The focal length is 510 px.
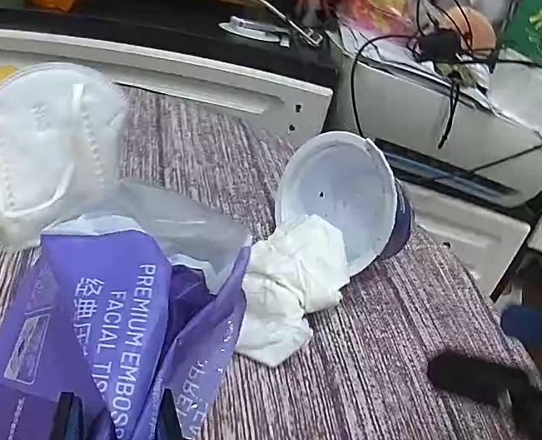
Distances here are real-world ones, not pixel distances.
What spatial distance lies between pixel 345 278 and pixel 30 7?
625 millimetres

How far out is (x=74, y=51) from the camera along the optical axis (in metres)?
0.657

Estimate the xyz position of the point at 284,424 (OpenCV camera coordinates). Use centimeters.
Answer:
(1.0, 9.5, 22.8)

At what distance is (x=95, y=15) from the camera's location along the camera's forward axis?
0.664 metres

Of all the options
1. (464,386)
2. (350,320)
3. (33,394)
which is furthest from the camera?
(350,320)

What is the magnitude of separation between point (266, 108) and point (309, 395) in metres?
0.543

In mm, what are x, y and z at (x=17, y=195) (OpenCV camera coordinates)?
(-139, -16, 257)

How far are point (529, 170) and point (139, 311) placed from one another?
0.826 m

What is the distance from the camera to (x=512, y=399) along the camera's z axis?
15.8cm

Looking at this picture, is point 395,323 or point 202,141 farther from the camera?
point 202,141

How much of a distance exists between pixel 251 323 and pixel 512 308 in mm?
149

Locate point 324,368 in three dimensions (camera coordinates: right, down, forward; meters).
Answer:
(0.031, 0.078, 0.267)

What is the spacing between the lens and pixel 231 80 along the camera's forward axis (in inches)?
27.64

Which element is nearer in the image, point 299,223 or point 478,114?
point 299,223

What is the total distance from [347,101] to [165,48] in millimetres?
268

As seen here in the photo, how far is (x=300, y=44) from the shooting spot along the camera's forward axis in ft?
2.603

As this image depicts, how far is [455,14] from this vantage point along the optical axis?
3.346 feet

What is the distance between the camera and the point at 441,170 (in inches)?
30.99

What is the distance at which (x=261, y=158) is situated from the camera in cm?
46.0

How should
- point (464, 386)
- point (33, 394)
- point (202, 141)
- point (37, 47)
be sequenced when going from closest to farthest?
point (33, 394) < point (464, 386) < point (202, 141) < point (37, 47)

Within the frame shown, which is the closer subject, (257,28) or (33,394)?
(33,394)

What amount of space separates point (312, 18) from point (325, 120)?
34.7cm

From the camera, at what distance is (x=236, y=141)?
1.548ft
